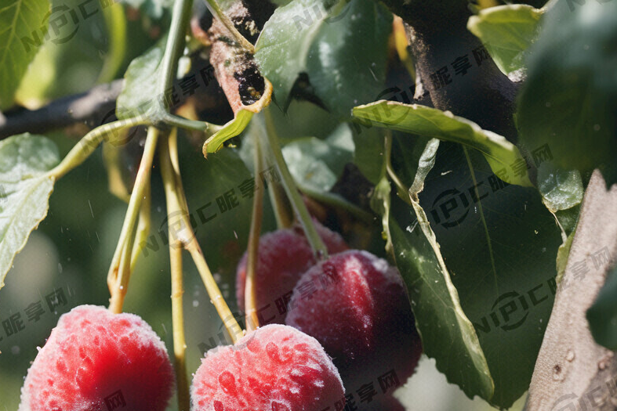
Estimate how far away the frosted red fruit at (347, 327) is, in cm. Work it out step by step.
Edges: (311, 266), (412, 373)
Real size: about 2.3 cm
Size in the image = sqrt((412 - 311)^2 + (373 - 266)^2) = 147 px
Focal length: about 2890 px
Depth = focal length * real size / size in the image = 2890 * 2.3 / 147 = 45.2 cm
